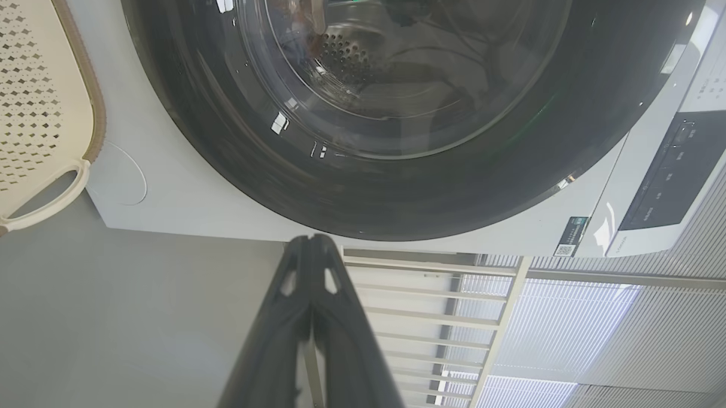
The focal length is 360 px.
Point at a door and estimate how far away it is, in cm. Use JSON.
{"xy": [200, 114], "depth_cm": 35.8}
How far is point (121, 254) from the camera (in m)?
0.608
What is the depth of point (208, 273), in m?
0.913
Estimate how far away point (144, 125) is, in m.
0.423
